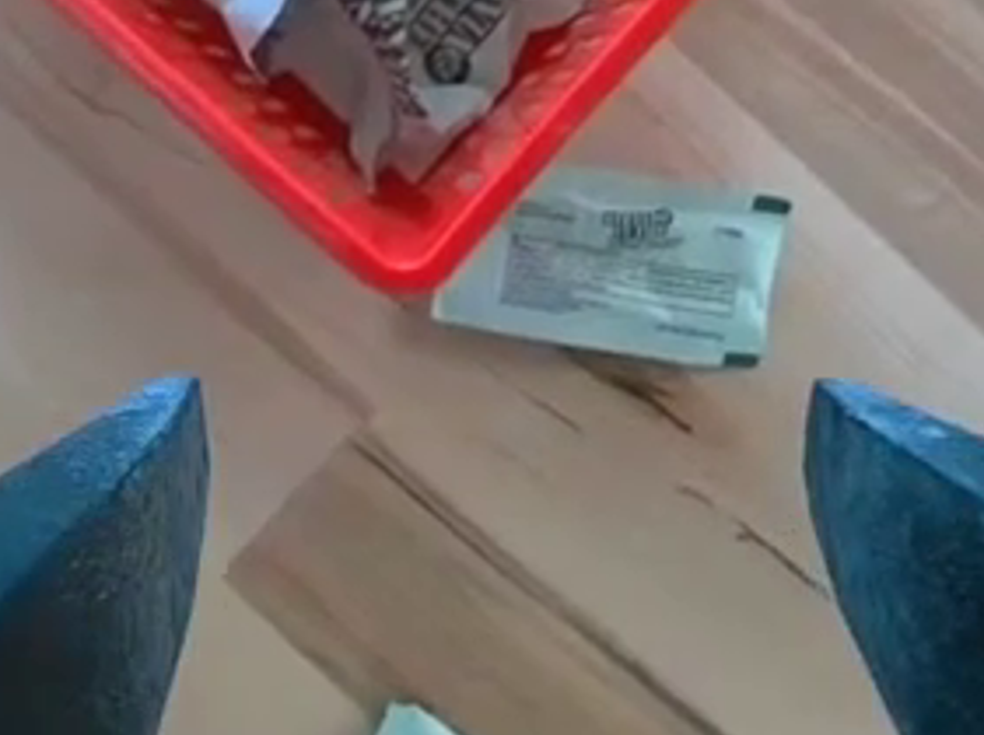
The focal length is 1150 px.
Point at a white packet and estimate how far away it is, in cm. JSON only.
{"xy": [625, 264], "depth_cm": 21.2}
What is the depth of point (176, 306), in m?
0.216
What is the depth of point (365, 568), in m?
0.215
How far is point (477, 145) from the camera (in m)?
0.188
